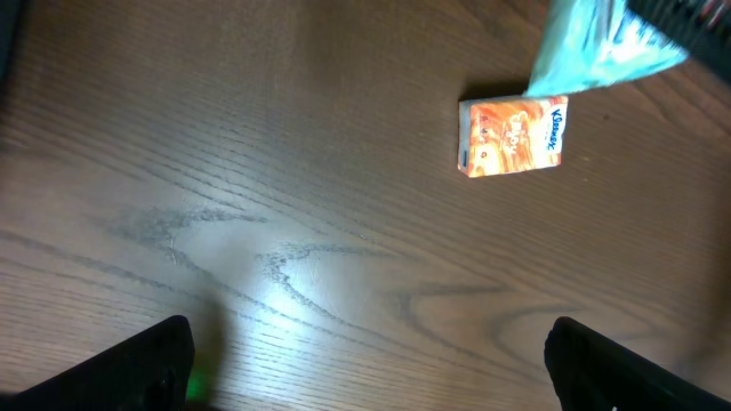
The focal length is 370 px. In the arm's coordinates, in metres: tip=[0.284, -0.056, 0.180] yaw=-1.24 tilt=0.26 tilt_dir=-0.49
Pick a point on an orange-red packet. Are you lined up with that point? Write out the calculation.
Orange-red packet: pixel (511, 127)
Going straight down, the gripper lands at: (318, 180)
Offset right in the image: about 0.132 m
Offset up in the image: about 0.040 m
Image right, in the arm's axes = (cos(yaw), sin(yaw)) = (cos(-1.24), sin(-1.24)) = (0.325, -0.946)
Image up, in the arm's axes = (-sin(yaw), cos(yaw)) = (0.946, 0.325)
Move = offset right * image right + offset up * image up = 0.132 * (0.325, -0.946) + 0.040 * (0.946, 0.325) = (0.081, -0.112) m
Goal = tip + move = (0.284, -0.056) + (0.081, -0.112) = (0.365, -0.168) m
Length of the move = sqrt(0.081^2 + (-0.112)^2) = 0.138 m
Lined up (within 0.02 m)? 0.138 >= 0.02, so no
